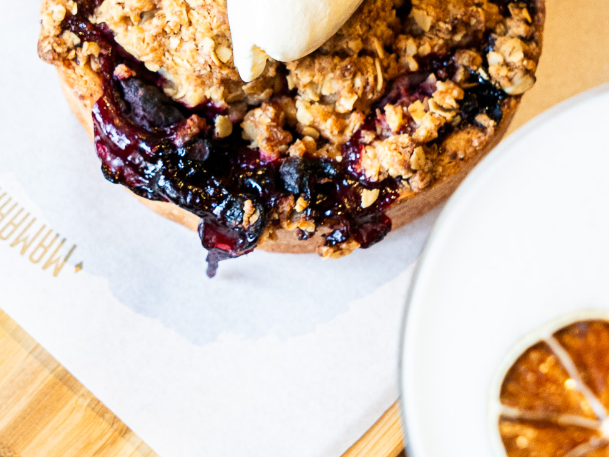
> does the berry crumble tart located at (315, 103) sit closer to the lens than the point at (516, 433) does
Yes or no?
No
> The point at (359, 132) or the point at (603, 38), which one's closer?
The point at (359, 132)
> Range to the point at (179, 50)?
~295 mm
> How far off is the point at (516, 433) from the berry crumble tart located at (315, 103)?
~92 mm
